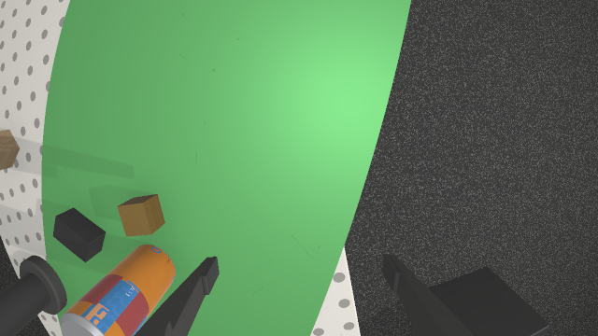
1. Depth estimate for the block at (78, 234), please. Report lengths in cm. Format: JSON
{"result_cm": 23.8}
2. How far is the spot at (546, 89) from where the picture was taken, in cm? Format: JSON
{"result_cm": 98.5}
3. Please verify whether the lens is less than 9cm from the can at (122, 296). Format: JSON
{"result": false}
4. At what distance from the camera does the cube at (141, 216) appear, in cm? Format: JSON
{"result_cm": 23.3}
